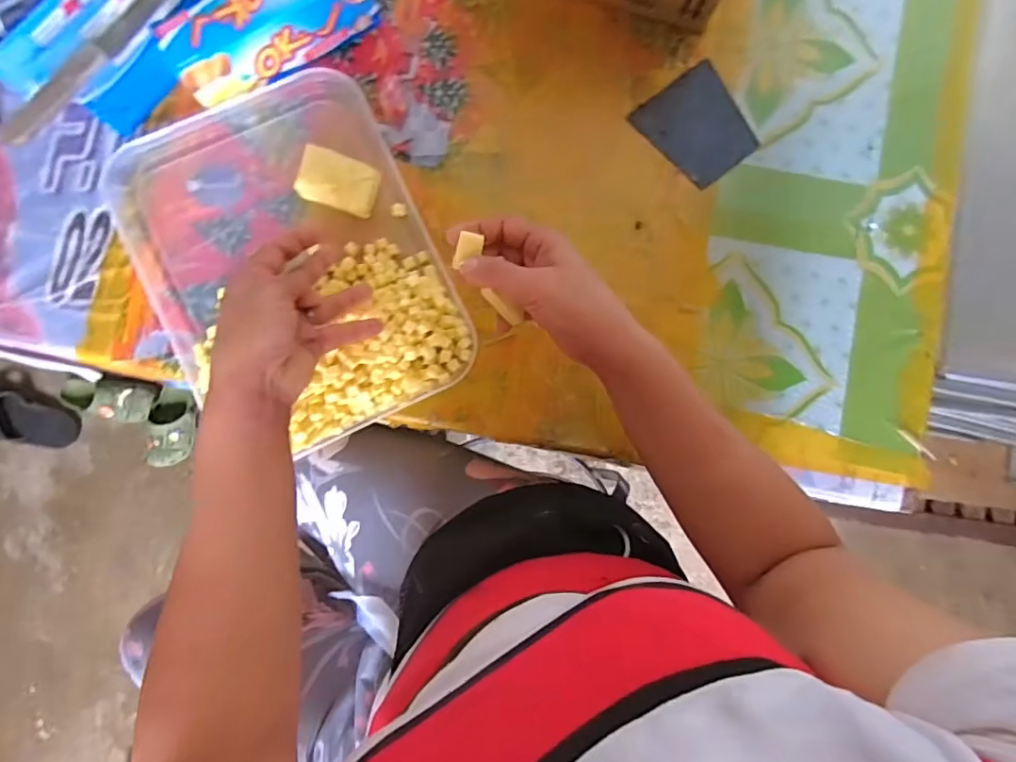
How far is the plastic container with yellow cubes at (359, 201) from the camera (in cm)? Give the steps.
Opposite edges: (218, 106), (364, 427)
True size ~ 31.0 cm
Size in the image = sqrt((364 - 218)**2 + (427 - 106)**2) = 353 px
Focal length ~ 540 px
Depth = focal length * true size / size in the image = 540 * 31.0 / 353 = 47.4 cm
